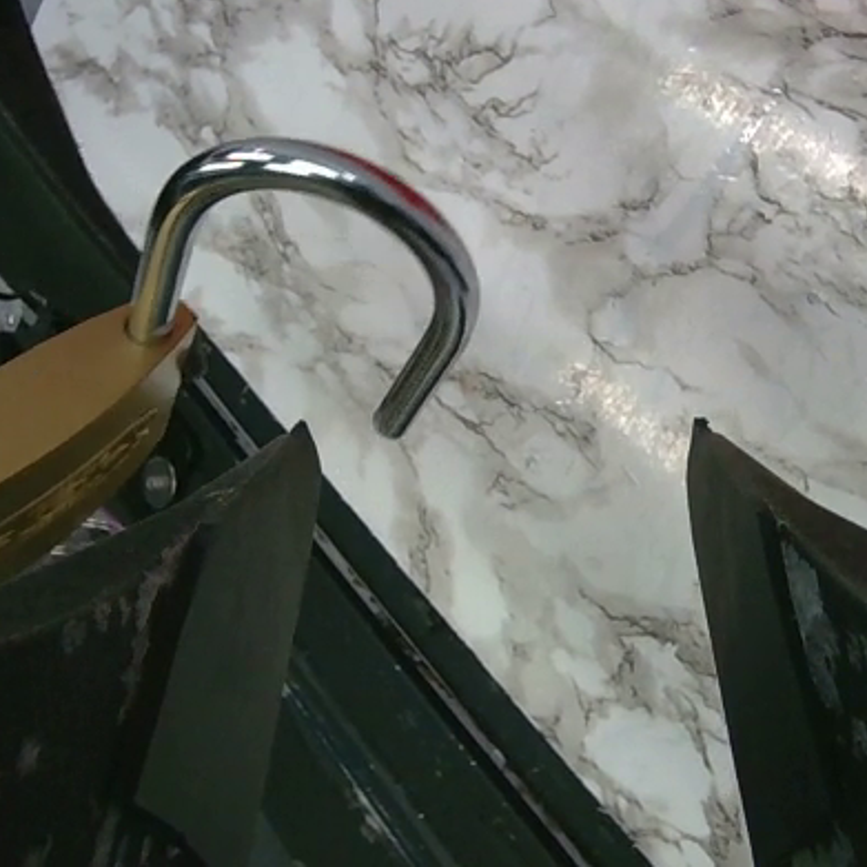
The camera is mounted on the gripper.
Q1. Is the brass padlock to the gripper's left or to its right?
A1. left

Q2. Need depth of the brass padlock from the camera. A rough figure will do.
A2. 0.14 m

